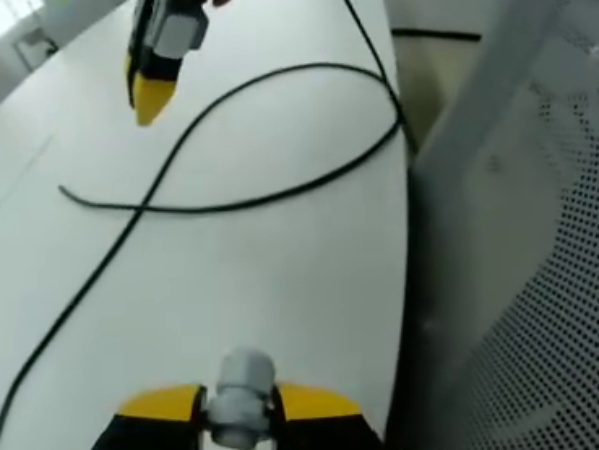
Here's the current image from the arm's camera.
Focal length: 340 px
In camera coordinates, the spot at (x=456, y=114) has a depth of 246 mm.
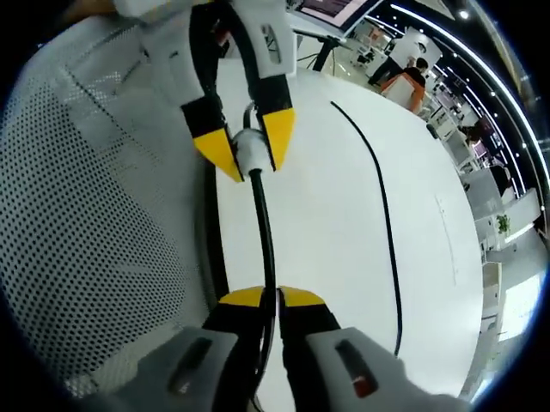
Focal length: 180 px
In camera coordinates, the gland at (x=248, y=147) has a depth of 103 mm.
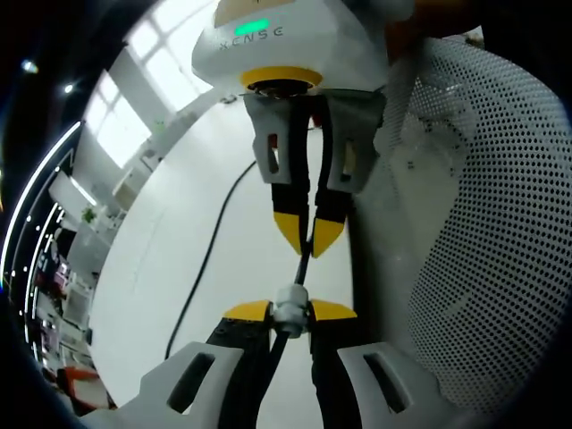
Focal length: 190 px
In camera coordinates, the spot at (x=159, y=349) has a depth of 236 mm.
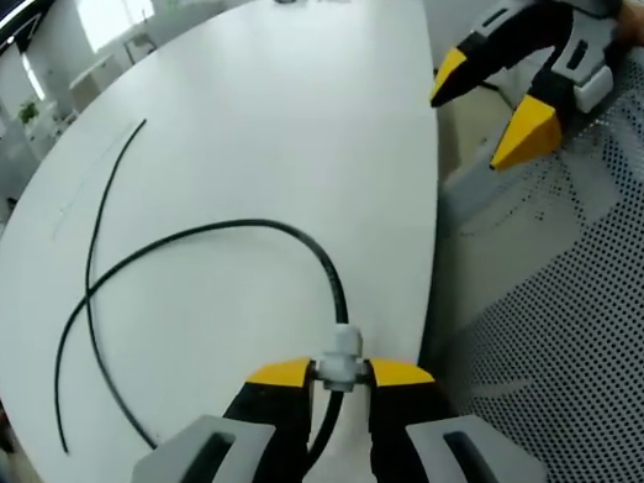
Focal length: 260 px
In camera coordinates, the spot at (x=177, y=318) has a depth of 200 mm.
